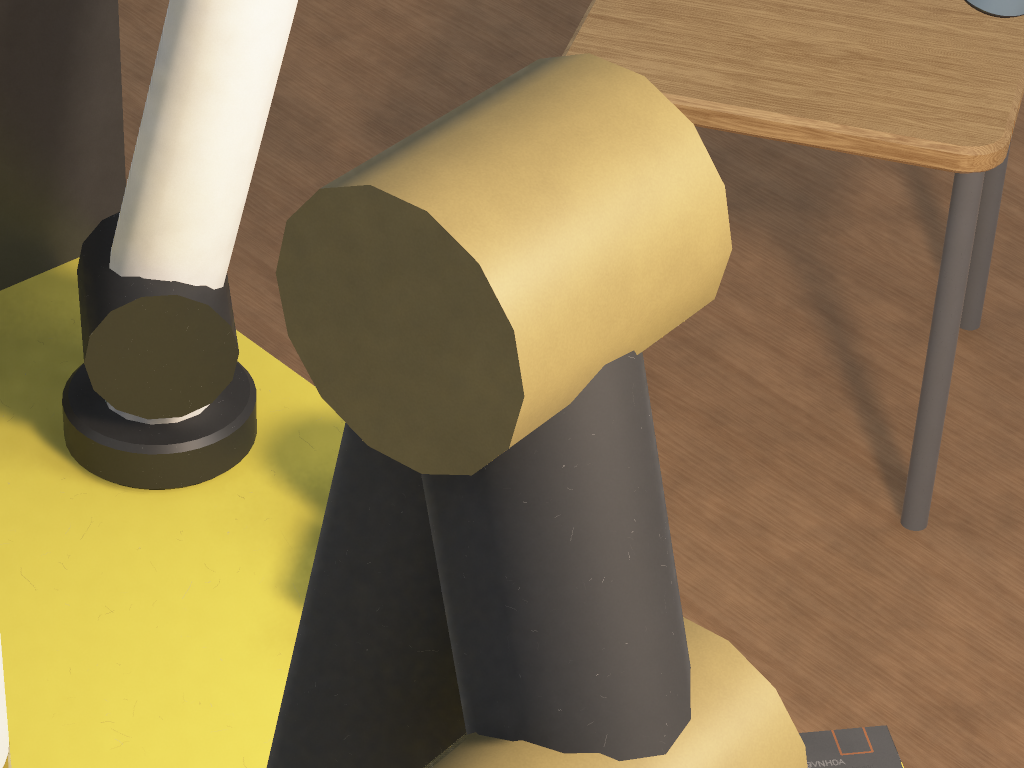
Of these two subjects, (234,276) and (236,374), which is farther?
(234,276)

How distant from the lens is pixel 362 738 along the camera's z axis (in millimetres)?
955

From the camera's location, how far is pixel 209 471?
1.80m

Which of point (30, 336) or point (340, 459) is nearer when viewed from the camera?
point (340, 459)

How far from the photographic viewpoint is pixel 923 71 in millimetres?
2811

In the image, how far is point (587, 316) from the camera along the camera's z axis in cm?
81.6

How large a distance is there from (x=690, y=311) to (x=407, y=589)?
0.13 meters

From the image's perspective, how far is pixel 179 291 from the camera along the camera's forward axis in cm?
172.5

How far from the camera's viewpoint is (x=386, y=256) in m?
0.81

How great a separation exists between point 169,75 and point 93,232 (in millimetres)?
171

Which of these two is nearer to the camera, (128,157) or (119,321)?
(119,321)

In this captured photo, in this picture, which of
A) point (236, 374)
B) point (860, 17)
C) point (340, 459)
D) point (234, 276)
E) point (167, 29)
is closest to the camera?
point (340, 459)

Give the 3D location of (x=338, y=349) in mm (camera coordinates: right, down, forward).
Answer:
(-51, -10, 844)

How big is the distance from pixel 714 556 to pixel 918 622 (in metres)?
0.22

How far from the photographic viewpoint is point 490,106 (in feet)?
2.77

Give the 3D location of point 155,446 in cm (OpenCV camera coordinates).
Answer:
(-21.9, 3.8, 177.6)

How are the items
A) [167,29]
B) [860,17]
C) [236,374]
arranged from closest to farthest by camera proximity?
[167,29]
[236,374]
[860,17]

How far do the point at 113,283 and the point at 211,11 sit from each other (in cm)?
19.7

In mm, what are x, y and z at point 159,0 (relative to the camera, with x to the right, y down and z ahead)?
(-465, -506, 3807)

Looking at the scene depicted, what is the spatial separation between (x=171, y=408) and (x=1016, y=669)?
1273 millimetres

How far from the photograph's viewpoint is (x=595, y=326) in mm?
820

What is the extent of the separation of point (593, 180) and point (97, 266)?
3.235 feet

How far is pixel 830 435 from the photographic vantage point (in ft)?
10.15
